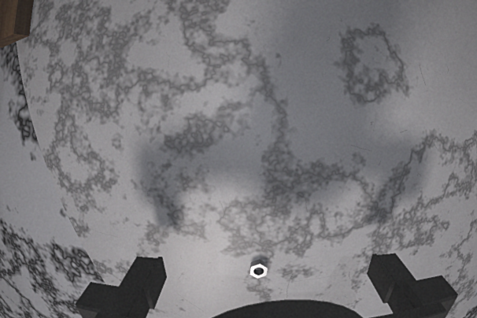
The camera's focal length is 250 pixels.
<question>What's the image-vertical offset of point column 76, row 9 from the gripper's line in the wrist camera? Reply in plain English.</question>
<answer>Shift 0.141 m up to line up.</answer>
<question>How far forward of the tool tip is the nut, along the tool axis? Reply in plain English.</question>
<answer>Approx. 0.021 m.</answer>
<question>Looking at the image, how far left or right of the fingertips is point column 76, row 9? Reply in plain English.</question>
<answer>Roughly 0.106 m to the left for point column 76, row 9.</answer>
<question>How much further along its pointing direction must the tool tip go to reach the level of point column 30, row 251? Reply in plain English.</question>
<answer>About 0.022 m along the axis.</answer>
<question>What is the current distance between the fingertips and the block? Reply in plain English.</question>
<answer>About 0.203 m straight-line.</answer>
